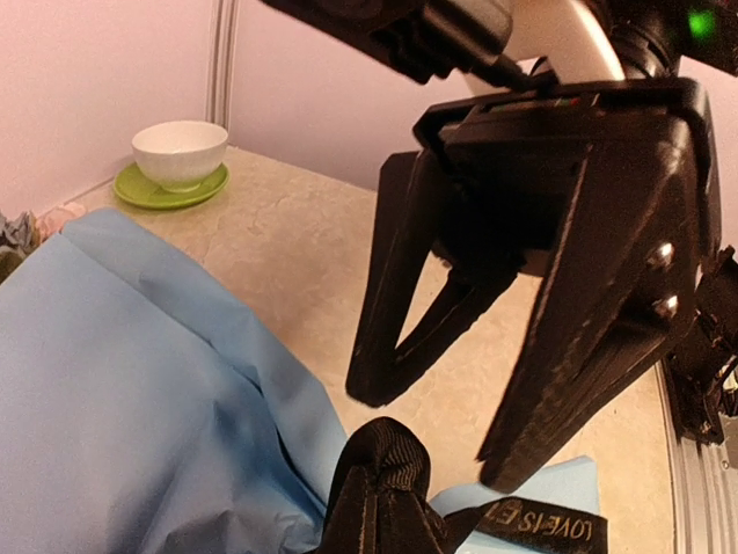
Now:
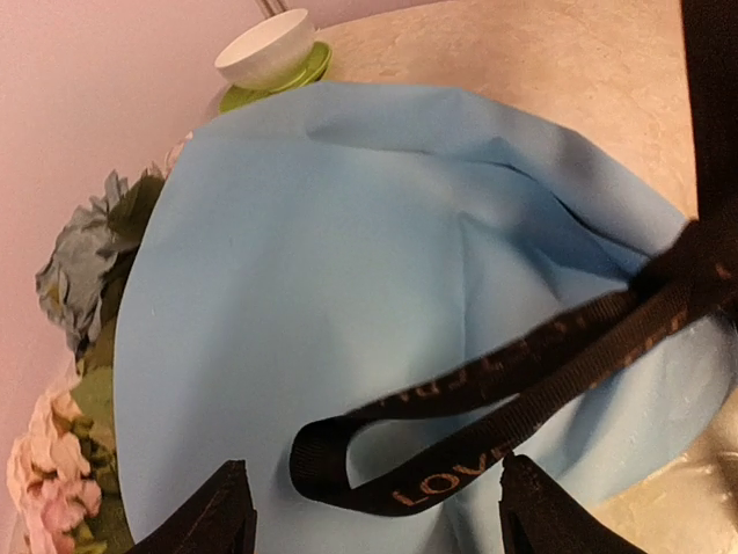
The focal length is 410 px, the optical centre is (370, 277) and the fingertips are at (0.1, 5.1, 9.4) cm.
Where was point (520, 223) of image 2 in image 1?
[246, 431]
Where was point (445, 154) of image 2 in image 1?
[222, 354]
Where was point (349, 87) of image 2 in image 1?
[183, 260]
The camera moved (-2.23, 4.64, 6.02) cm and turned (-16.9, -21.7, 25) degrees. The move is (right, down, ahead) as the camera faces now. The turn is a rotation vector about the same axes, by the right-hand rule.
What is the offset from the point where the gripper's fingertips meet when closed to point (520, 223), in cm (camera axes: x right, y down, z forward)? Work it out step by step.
In image 1: (246, 431)
Lens distortion: too large to triangulate
Depth by eye ≈ 16.9 cm
Right of the camera ≈ 6.5 cm
Down from the camera ≈ -2.4 cm
From the fingertips = (right, down, depth) − fingertips = (6.5, -2.4, 16.9) − (0.1, 5.1, 9.4) = (6.4, -7.5, 7.5) cm
Would the fingertips close on that exact spot? no
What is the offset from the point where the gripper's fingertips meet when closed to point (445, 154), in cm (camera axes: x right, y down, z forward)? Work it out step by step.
In image 1: (222, 354)
Lens distortion: too large to triangulate
Depth by eye ≈ 18.2 cm
Right of the camera ≈ 3.5 cm
Down from the camera ≈ -5.7 cm
From the fingertips = (right, down, depth) − fingertips = (3.5, -5.7, 18.2) − (0.1, 5.1, 9.4) = (3.4, -10.8, 8.8) cm
Would the fingertips close on that exact spot? no
